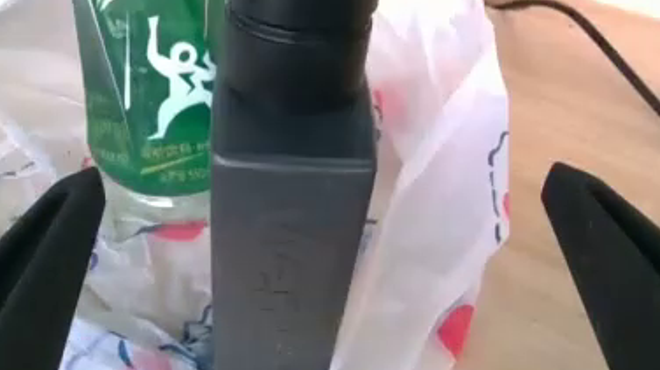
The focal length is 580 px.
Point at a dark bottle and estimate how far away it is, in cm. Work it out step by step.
Pixel: (294, 169)
Opposite edges: (212, 146), (375, 155)
Size in pixels = sqrt((375 - 212)**2 + (155 - 146)**2) = 163 px
Real size ~ 3.1 cm
Depth = focal length * real size / size in pixels = 580 * 3.1 / 163 = 11.0 cm
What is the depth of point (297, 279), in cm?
13.2
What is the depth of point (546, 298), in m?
0.223
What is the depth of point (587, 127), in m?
0.305
